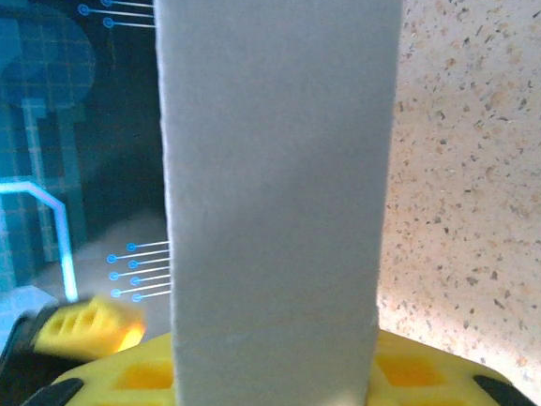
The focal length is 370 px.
**Question:** Which is further into the scene, the spot at pixel [225, 262] or the spot at pixel [65, 292]?
**Answer:** The spot at pixel [65, 292].

**Question:** What depth would a depth sensor at the camera report for the spot at pixel [526, 282]?
**Answer:** 121 millimetres.

**Question:** What is the distance between the camera and the spot at pixel [89, 76]?
**Answer:** 672 millimetres.

